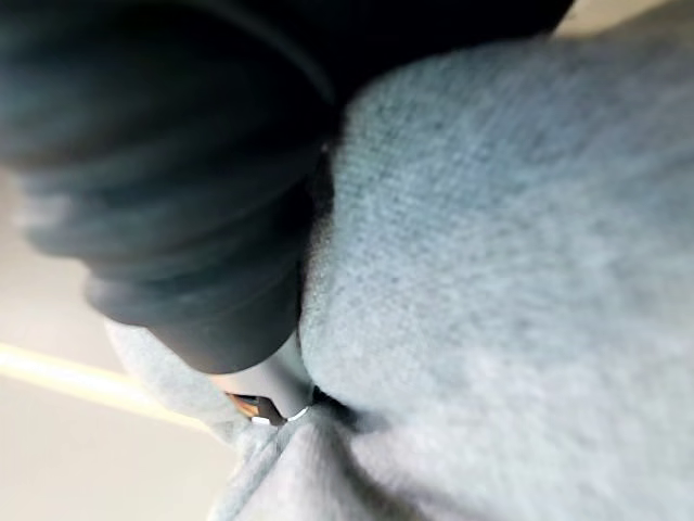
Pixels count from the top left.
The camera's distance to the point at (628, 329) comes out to 7 cm.
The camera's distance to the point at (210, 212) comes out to 8 cm.
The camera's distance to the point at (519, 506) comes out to 9 cm.
